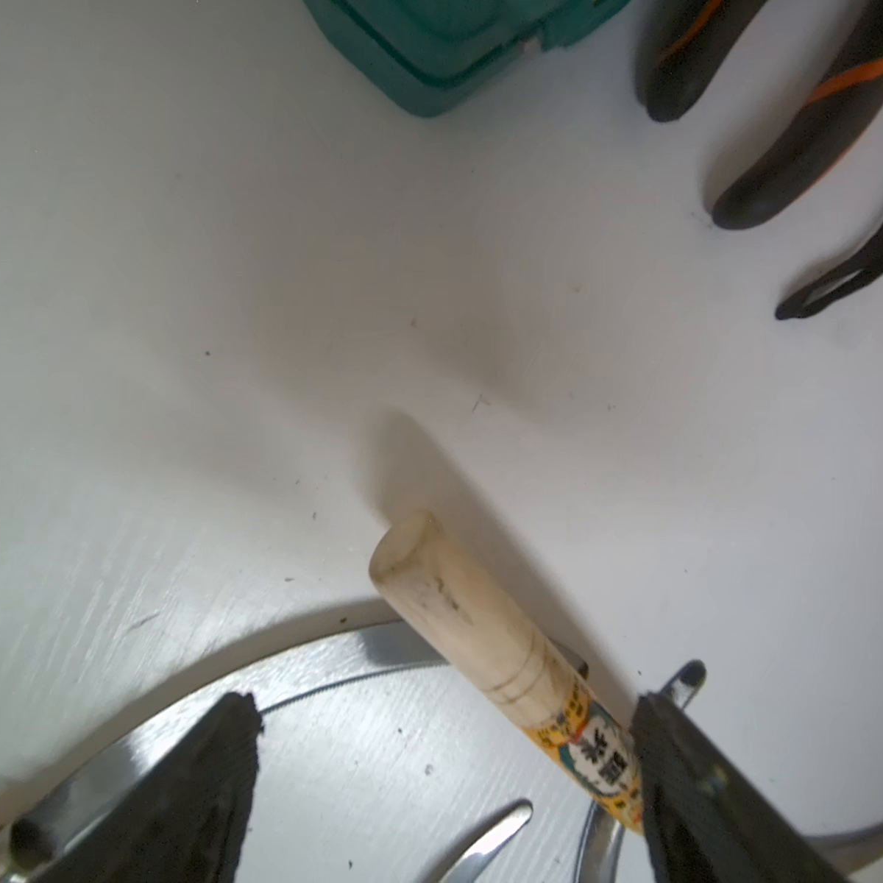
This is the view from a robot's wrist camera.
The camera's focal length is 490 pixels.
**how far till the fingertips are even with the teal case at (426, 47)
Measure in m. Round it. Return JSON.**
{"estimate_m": 0.05}

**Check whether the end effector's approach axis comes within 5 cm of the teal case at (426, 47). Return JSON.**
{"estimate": false}

